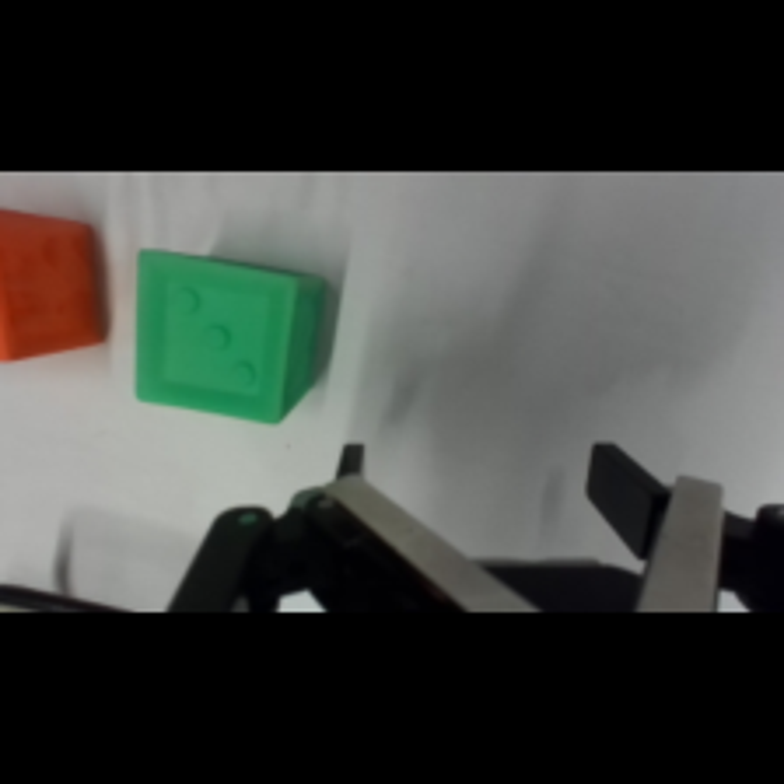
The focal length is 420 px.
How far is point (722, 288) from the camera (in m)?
0.183
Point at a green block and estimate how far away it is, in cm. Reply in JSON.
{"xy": [229, 334], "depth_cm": 14.5}
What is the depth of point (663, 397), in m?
0.194
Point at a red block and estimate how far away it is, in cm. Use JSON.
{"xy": [50, 285], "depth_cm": 16.7}
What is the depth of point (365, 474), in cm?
20.7
